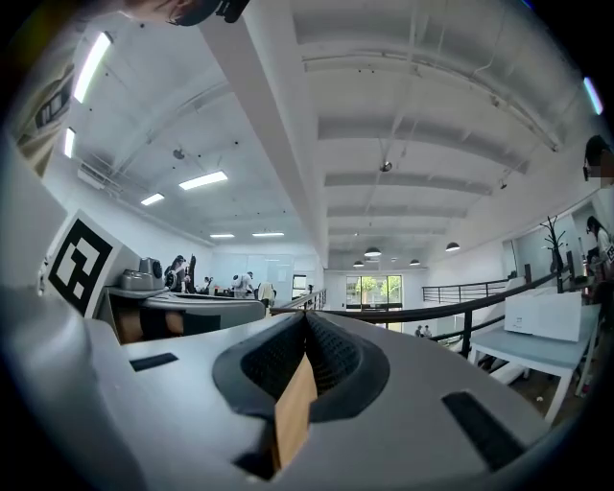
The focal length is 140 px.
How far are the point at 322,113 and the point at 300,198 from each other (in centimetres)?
158.1

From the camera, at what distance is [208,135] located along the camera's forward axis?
2022mm

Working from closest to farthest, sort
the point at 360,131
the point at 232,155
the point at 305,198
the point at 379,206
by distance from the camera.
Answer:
the point at 305,198
the point at 360,131
the point at 232,155
the point at 379,206

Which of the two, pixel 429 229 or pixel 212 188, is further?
pixel 429 229

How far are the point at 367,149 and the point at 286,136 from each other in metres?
2.341

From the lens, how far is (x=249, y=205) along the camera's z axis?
4.515m

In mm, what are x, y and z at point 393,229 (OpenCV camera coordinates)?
(3359, -510, 5190)

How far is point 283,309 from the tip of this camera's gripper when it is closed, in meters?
0.959

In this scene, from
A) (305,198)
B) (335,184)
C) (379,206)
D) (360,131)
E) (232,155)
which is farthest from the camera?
(379,206)

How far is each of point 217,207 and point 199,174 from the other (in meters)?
1.750

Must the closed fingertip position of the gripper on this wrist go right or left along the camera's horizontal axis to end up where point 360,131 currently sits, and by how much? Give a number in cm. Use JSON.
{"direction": "right", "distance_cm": 88.3}

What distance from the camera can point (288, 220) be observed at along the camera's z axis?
5.228 m

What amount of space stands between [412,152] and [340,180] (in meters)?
1.742

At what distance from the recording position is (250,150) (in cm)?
248.8

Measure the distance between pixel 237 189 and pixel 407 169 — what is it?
4.386 m

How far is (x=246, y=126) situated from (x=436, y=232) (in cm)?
706.3

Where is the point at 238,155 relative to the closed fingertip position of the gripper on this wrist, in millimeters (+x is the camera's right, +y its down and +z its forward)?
(-1454, -1876, 2495)

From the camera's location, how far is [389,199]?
394.1 centimetres

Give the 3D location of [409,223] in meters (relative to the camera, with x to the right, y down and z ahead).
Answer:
(3.804, -0.707, 4.794)

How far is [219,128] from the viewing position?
193.2 centimetres

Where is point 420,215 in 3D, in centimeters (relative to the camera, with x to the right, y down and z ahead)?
(377.4, -92.0, 410.6)

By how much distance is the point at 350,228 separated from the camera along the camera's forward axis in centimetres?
561.3

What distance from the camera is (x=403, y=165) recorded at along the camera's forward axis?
2688mm

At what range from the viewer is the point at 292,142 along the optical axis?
3.256 feet

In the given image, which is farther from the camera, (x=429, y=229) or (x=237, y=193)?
(x=429, y=229)

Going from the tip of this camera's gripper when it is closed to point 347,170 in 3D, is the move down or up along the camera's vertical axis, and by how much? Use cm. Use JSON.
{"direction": "up", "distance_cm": 174.1}

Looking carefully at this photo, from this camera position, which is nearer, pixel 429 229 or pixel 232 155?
pixel 232 155
